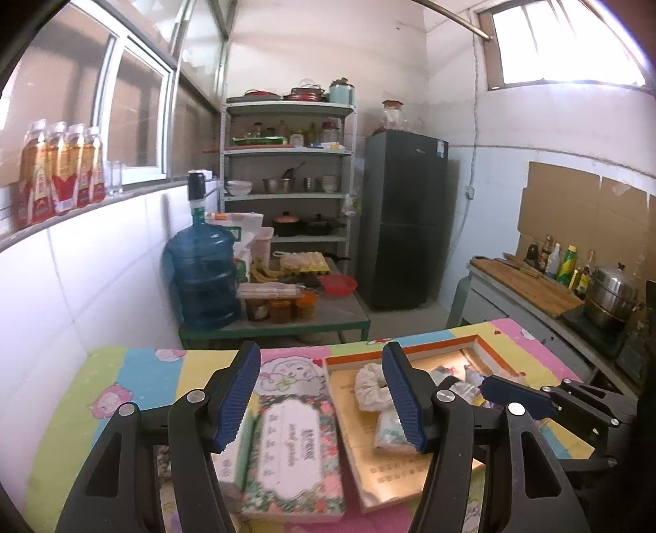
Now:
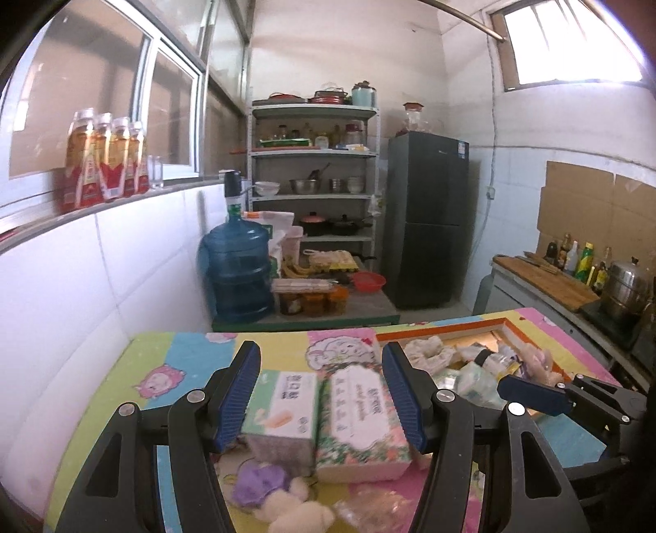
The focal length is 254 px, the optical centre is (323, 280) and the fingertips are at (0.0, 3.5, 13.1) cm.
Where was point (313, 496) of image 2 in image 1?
[248, 531]
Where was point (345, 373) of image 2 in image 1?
[280, 409]
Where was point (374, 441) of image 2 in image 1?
[302, 490]
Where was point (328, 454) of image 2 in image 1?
[252, 499]
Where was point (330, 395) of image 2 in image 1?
[261, 434]
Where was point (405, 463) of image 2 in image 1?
[337, 515]
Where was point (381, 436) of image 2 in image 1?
[310, 485]
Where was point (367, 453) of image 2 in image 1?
[293, 503]
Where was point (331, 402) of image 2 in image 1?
[260, 442]
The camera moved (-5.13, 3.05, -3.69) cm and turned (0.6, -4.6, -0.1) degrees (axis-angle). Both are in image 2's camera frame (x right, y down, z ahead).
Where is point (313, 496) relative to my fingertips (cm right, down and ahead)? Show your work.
Same point in image 1: (248, 531)
Lens distortion: too large to triangulate
Depth by eye ~ 18.1 cm
Right of the camera ~ -1.0 cm
Down from the camera ~ 21.2 cm
Offset = (right, down, depth) - fingertips = (-1.0, 21.2, 18.1) - (0.0, 3.5, 13.1) = (-1.0, 17.7, 5.0) cm
Would the fingertips close on that exact spot? no
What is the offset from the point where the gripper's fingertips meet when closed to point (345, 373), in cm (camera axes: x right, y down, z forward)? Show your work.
Same point in image 1: (280, 409)
Lens distortion: too large to triangulate
Depth by eye ~ 27.9 cm
Right of the camera ~ 2.6 cm
Down from the camera ~ 10.8 cm
Offset = (right, down, depth) - fingertips = (2.6, 10.8, 27.9) - (0.0, 3.5, 13.1) = (2.6, 7.3, 14.8) cm
Would the fingertips close on that exact spot? no
